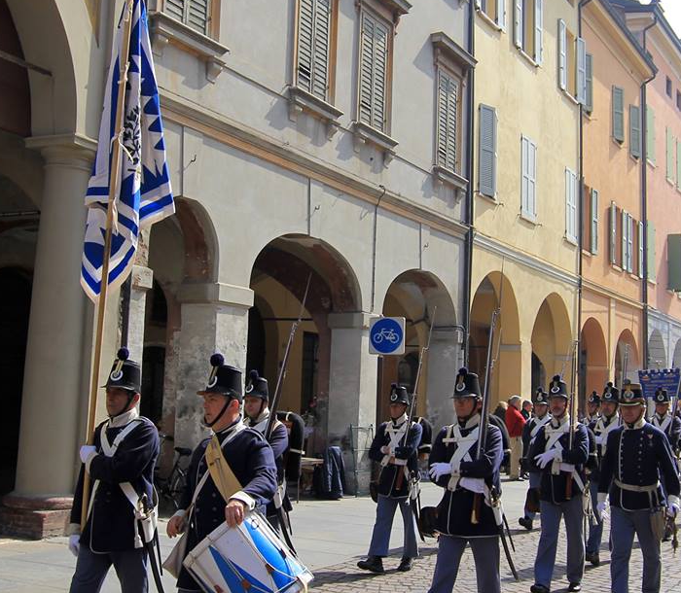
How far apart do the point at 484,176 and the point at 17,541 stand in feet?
44.8

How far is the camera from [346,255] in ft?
53.7

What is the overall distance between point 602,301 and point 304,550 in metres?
19.9

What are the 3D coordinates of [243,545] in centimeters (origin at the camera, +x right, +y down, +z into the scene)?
(-51, 131, 508)

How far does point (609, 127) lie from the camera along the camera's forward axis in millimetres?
29705

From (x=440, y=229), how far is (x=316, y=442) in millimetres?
5022

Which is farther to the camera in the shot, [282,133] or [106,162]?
[282,133]

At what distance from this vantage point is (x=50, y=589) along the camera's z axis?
809 centimetres

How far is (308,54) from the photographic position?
1548 centimetres

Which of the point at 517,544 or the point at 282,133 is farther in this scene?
the point at 282,133

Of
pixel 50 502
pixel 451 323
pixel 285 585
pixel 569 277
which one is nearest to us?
pixel 285 585

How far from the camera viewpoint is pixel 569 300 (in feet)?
85.2

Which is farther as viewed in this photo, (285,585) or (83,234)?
(83,234)

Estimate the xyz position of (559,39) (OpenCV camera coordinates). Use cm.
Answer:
(592, -693, 2607)

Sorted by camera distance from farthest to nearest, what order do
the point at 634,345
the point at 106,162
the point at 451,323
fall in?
1. the point at 634,345
2. the point at 451,323
3. the point at 106,162

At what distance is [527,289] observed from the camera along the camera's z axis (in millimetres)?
23192

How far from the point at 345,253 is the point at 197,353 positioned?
393 centimetres

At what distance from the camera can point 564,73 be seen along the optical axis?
26.2 meters

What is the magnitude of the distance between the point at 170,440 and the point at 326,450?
282 cm

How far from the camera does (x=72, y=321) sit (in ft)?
36.1

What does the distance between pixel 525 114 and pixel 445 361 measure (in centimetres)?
724

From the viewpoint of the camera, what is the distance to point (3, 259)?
1673cm

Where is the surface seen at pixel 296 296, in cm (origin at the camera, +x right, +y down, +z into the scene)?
(-81, -1, 1783)
